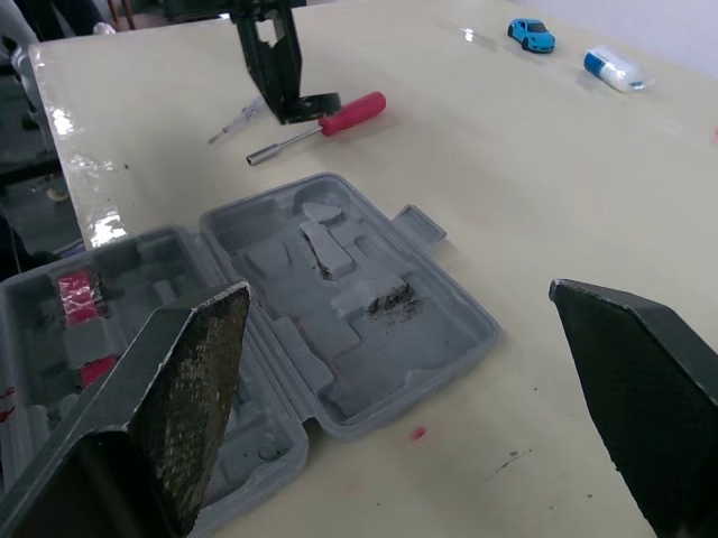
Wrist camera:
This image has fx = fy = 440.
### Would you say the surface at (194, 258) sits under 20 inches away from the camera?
yes

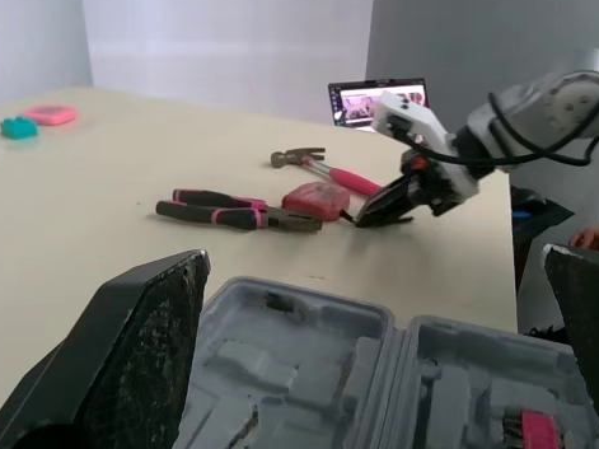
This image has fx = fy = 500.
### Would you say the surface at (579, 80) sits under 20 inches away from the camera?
yes

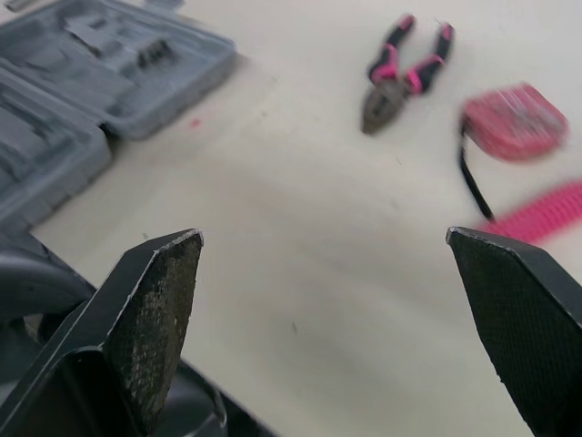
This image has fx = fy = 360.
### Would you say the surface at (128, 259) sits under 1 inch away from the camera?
no

